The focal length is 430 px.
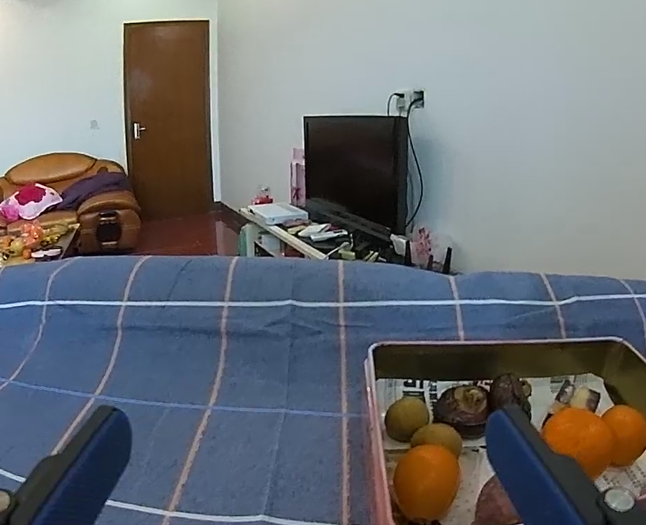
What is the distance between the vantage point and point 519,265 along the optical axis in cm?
126.5

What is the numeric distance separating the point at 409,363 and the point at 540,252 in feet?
3.60

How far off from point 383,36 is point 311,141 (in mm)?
637

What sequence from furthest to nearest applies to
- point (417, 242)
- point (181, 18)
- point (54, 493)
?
1. point (181, 18)
2. point (417, 242)
3. point (54, 493)

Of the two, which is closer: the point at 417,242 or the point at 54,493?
the point at 54,493

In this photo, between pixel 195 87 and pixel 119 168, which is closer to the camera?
pixel 119 168

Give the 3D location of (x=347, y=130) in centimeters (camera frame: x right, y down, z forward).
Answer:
(10.7, -56.6, 177.2)

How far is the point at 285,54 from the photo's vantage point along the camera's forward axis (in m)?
2.58

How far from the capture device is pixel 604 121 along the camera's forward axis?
923 millimetres

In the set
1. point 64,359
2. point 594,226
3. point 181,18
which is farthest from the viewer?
point 181,18

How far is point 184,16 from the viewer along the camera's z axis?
372.6 centimetres

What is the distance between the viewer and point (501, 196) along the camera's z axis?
129.5 centimetres

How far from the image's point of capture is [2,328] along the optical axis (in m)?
0.33

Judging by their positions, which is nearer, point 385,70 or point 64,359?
point 64,359

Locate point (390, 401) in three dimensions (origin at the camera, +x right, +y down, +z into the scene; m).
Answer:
(0.045, 0.090, 0.267)

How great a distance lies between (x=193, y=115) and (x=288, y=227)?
2.67 metres

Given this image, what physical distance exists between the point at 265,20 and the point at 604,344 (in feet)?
10.49

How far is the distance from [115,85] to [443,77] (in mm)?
3442

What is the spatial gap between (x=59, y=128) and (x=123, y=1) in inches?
57.07

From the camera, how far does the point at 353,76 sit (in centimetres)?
194.3

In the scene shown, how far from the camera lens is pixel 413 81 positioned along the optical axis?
158.4 cm

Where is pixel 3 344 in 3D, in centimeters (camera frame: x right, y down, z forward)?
(-30.0, 7.3, 31.5)

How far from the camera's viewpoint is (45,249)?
1.71 metres
